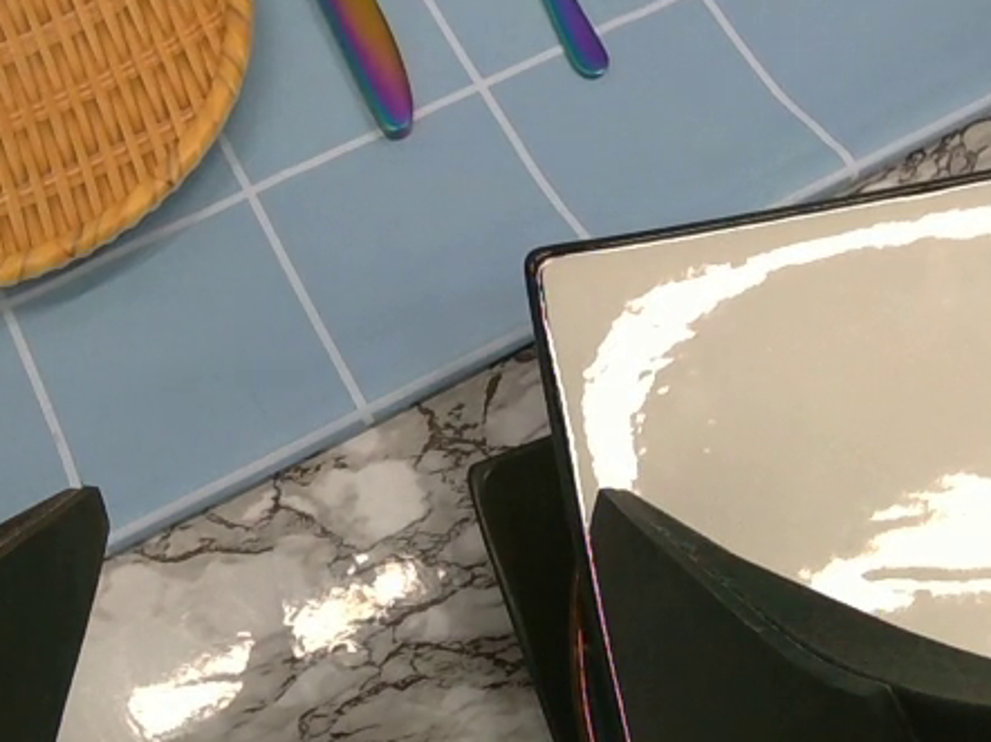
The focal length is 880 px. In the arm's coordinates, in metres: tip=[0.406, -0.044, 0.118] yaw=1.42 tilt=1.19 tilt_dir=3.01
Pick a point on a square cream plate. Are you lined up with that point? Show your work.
Square cream plate: pixel (848, 386)
Spot straight below the gripper: (375, 580)
Error right in the picture ≈ 0.112 m
Error up in the picture ≈ 0.038 m
Picture right, in the arm's axes = (cos(yaw), sin(yaw)) = (cos(1.42), sin(1.42)) = (0.150, 0.989)
Picture up, in the arm's axes = (-sin(yaw), cos(yaw)) = (-0.989, 0.150)
Move = error right * picture right + error up * picture up = 0.112 * (0.150, 0.989) + 0.038 * (-0.989, 0.150) = (-0.021, 0.116) m
Target = tip + move = (0.406, -0.044) + (-0.021, 0.116) = (0.385, 0.072) m
Distance to move = sqrt((-0.021)^2 + 0.116^2) = 0.118 m
Lined up (within 0.02 m)? 0.118 >= 0.02, so no
